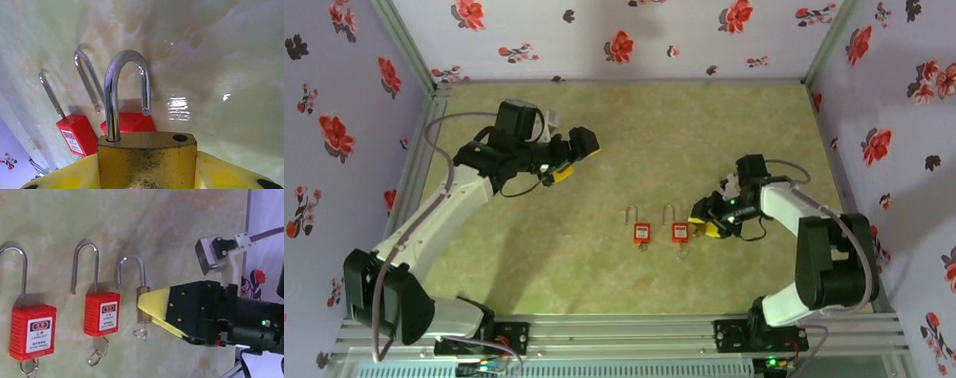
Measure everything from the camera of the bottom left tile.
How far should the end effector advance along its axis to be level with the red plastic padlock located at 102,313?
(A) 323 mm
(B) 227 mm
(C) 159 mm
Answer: B
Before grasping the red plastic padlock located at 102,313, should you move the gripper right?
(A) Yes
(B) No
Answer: B
